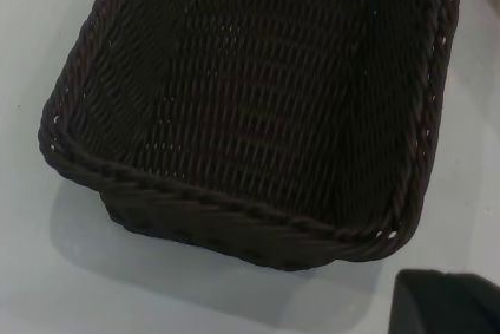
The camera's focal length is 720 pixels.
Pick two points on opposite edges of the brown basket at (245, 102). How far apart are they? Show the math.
True size ≈ 20.4 cm
Edge pixels: (85, 24), (443, 84)
Apparent size = sqrt((443 - 85)^2 + (84 - 24)^2) = 363 px
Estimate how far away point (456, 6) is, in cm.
43.2
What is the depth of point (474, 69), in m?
0.539
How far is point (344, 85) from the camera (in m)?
0.515
